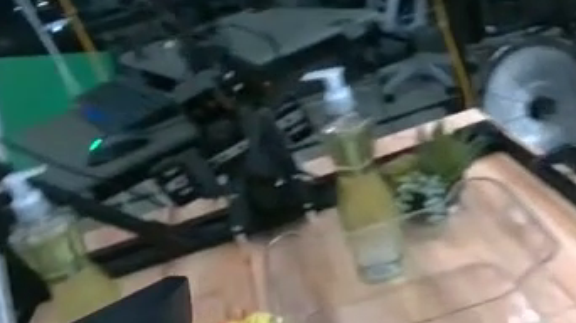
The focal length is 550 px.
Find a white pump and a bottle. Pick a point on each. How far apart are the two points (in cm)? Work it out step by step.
White pump: at (339, 98), depth ≈ 55.2 cm
Bottle: at (368, 212), depth ≈ 59.1 cm
Offset across the image ≈ 12.0 cm
Depth offset = 59.1 - 55.2 = 3.9 cm
Straight-line distance = sqrt(offset across the image^2 + depth offset^2) = sqrt(12.0^2 + 3.9^2) = 12.6 cm
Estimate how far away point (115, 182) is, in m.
0.971
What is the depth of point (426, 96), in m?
3.294
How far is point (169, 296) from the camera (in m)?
0.096
